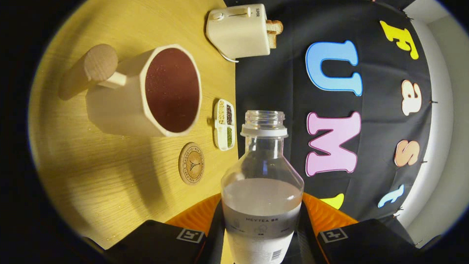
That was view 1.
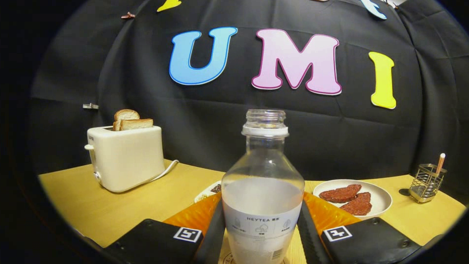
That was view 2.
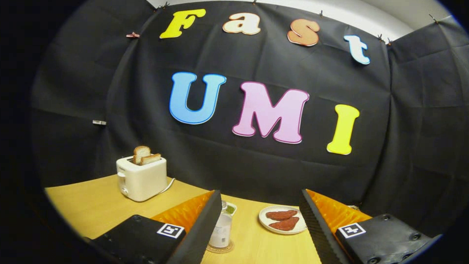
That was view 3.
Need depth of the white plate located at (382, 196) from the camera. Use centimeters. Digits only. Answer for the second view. 22.7
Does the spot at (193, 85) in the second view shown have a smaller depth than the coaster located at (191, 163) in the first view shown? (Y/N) N.
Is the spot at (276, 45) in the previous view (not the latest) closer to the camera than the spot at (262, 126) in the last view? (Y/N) Y.
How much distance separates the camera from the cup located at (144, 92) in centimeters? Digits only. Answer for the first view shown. 7.1
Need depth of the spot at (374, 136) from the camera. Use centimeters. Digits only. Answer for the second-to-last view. 45.1
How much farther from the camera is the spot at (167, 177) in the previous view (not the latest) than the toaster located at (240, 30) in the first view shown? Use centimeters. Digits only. 11.4
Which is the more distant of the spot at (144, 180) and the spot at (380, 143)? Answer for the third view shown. spot at (380, 143)
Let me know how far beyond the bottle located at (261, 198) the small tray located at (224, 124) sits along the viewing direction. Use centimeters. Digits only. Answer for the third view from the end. 31.5
